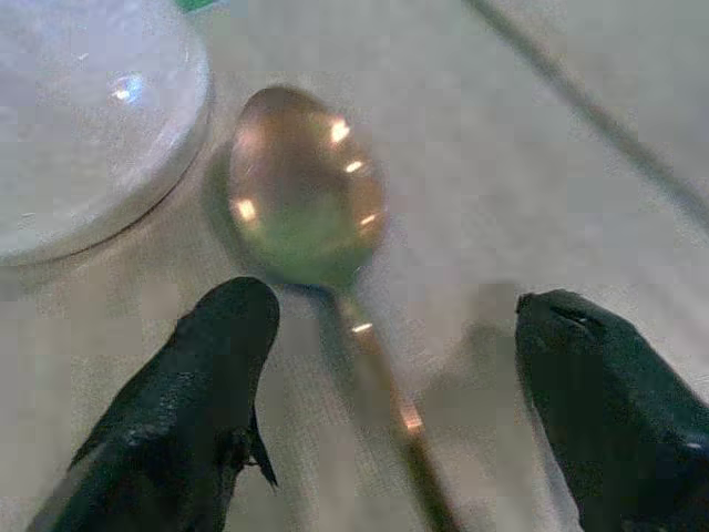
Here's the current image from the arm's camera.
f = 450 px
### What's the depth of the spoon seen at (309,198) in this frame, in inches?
I'd say 5.0 in.

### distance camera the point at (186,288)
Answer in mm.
Close to 136 mm.

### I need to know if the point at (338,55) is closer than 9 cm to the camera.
no

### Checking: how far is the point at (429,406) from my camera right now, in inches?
Looks like 4.4 in.

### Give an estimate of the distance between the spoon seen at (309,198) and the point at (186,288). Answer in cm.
Roughly 4.7 cm.

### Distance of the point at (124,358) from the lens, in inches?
Looks like 5.2 in.

